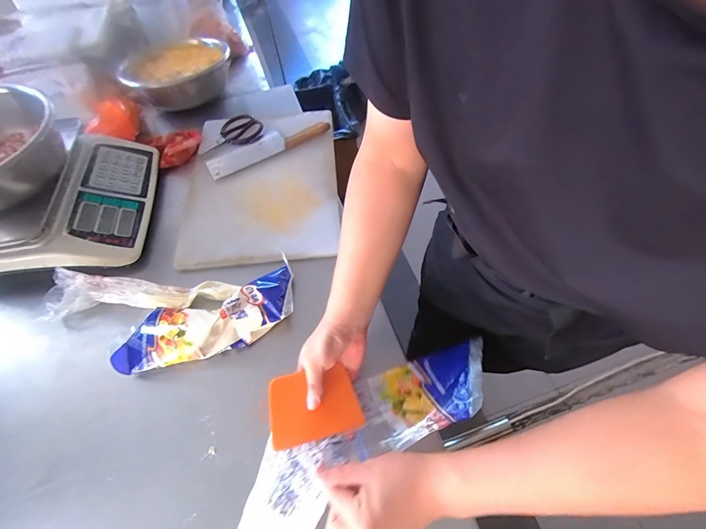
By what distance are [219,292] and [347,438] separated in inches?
13.45

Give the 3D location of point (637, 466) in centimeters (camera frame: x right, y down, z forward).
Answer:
(21.8, 15.5, 25.9)

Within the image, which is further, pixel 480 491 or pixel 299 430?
pixel 299 430

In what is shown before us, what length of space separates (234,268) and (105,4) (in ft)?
3.082

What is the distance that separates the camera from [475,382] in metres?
0.514

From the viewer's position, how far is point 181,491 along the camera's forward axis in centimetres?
47.5

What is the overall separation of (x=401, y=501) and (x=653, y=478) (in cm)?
21.1

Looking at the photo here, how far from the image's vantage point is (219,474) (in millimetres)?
488

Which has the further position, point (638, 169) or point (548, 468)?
point (548, 468)

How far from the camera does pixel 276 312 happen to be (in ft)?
1.883

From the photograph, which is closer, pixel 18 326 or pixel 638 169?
pixel 638 169

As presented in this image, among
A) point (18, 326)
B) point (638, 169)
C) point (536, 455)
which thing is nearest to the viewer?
point (638, 169)

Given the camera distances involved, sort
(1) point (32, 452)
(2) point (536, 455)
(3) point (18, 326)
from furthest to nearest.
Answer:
(3) point (18, 326) → (1) point (32, 452) → (2) point (536, 455)

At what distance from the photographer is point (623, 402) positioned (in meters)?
0.293

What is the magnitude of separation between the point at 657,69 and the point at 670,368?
166.6cm

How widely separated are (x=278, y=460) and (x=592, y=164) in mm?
475

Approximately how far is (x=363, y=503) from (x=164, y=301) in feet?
1.574

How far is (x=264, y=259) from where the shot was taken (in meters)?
0.680

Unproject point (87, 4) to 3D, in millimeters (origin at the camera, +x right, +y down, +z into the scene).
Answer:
(-754, -737, 958)

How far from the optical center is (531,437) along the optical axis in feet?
1.049

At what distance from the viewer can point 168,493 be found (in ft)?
1.551

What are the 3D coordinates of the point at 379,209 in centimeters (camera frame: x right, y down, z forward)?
(3.4, -7.3, 44.5)

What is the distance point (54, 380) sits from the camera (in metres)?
0.583
